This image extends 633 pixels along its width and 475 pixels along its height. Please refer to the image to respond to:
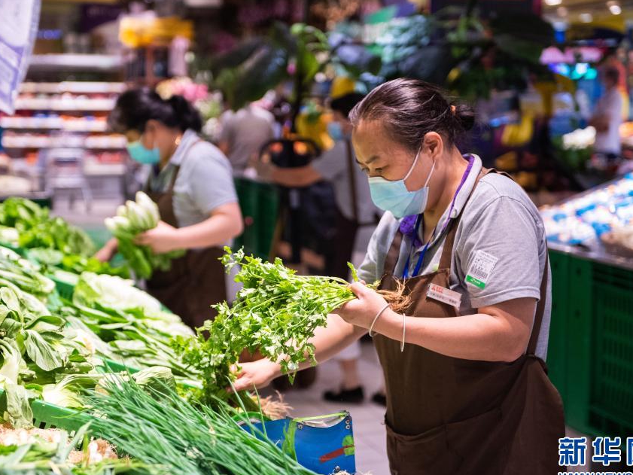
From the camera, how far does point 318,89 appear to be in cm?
1148

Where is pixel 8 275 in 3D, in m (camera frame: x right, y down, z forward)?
(-1.13, 0.14, 2.89)

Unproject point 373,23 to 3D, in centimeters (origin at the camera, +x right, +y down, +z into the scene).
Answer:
(53, -198, 744)

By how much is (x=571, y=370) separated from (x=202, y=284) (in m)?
1.99

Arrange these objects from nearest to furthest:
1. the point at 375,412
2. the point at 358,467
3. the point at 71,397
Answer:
1. the point at 71,397
2. the point at 358,467
3. the point at 375,412

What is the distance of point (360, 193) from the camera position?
591cm

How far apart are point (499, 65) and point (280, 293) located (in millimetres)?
4333

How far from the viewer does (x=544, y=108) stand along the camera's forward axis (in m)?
6.75

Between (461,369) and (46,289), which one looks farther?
(46,289)

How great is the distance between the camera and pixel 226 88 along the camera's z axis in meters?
7.01

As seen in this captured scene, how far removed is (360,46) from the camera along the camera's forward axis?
6806mm

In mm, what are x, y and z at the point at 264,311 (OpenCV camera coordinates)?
(-132, 187, 2017)

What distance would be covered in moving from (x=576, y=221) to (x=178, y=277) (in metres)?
2.36

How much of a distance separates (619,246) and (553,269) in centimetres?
47

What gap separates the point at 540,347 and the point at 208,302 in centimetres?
224

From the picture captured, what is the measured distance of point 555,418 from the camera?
2.21 metres

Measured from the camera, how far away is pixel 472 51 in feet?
19.6

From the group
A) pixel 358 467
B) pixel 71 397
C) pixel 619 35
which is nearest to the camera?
pixel 71 397

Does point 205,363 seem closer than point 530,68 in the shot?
Yes

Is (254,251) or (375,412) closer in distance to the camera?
(375,412)

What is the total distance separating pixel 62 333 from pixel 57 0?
18.2 m

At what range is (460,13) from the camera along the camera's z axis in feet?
20.9

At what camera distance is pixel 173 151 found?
4.17m
